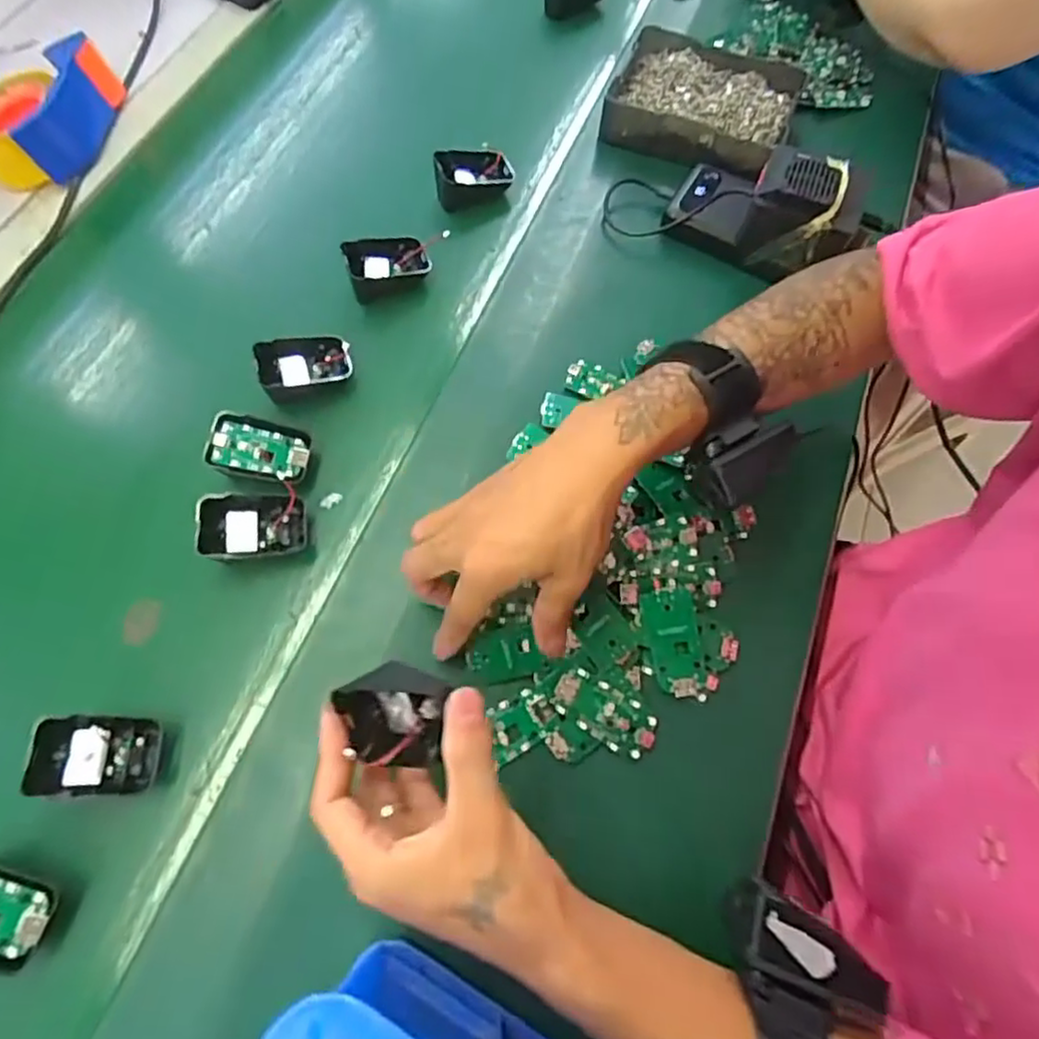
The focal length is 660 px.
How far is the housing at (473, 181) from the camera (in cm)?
59.1
